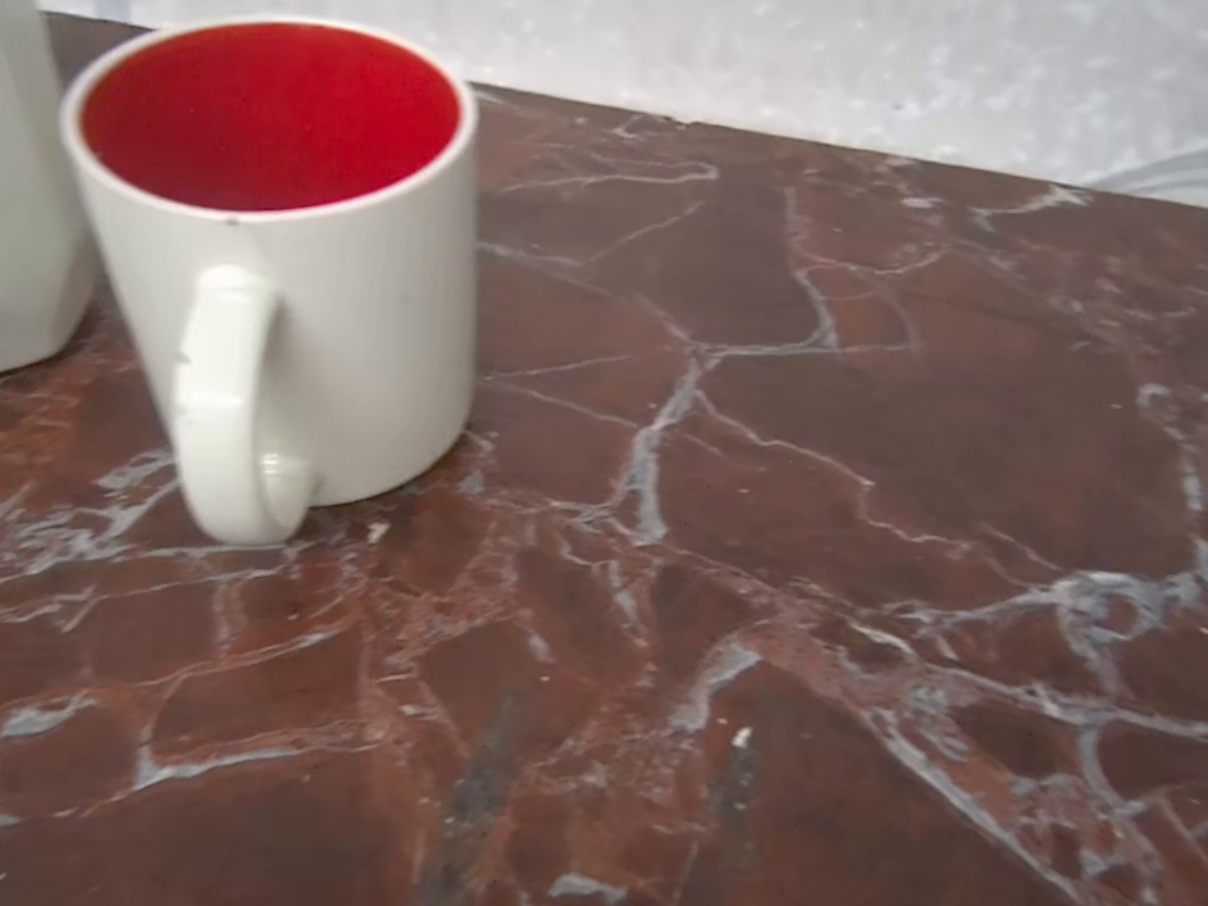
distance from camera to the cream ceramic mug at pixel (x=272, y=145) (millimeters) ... 226
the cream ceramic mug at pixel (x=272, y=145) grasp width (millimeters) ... 79
